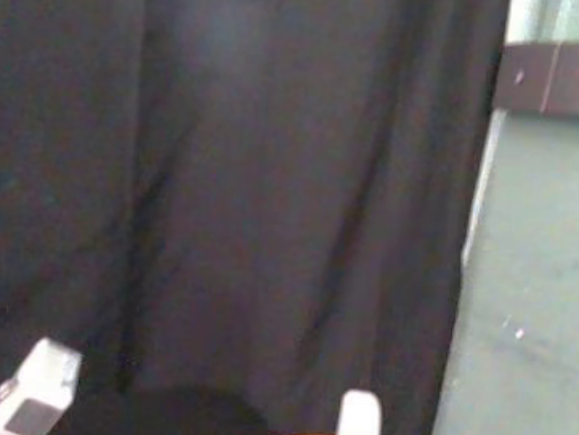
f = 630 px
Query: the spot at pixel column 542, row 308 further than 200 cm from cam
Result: No
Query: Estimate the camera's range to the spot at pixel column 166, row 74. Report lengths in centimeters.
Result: The estimated depth of the spot at pixel column 166, row 74 from the camera is 77.4 cm.
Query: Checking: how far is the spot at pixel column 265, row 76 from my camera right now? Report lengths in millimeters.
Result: The depth of the spot at pixel column 265, row 76 is 830 mm.
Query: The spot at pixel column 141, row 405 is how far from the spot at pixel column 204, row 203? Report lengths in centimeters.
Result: Measured point to point, the spot at pixel column 204, row 203 and the spot at pixel column 141, row 405 are 28.9 cm apart.
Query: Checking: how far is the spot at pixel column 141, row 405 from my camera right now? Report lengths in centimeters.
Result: The estimated depth of the spot at pixel column 141, row 405 from the camera is 83.7 cm.
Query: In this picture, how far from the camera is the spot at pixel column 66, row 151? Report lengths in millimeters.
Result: Along the camera's viewing axis, the spot at pixel column 66, row 151 is 737 mm out.
